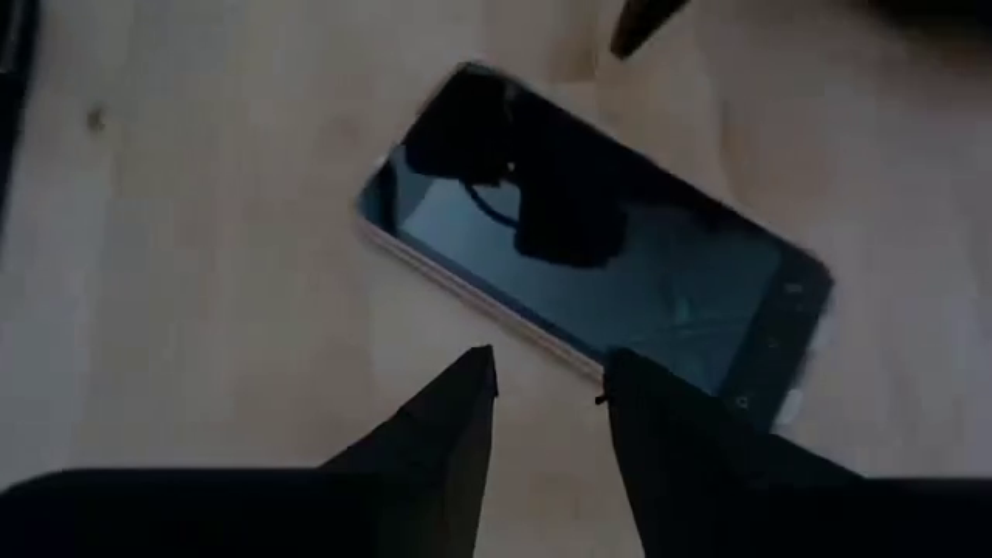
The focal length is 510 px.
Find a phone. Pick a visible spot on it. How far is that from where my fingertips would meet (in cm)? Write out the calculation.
Where the fingertips would meet: at (547, 367), depth ≈ 10.9 cm
Phone: at (611, 262), depth ≈ 17.7 cm
Forward = object depth − fingertip depth = 17.7 − 10.9 = 6.8 cm
Right of the fingertips ≈ 2.9 cm
Down from the fingertips ≈ -2.5 cm
Distance = √(forward² + right² + down²) = √(6.8² + 2.9² + (-2.5)²) = 7.8 cm
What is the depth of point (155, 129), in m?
0.178
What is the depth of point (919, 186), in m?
0.196
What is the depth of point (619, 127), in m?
0.192
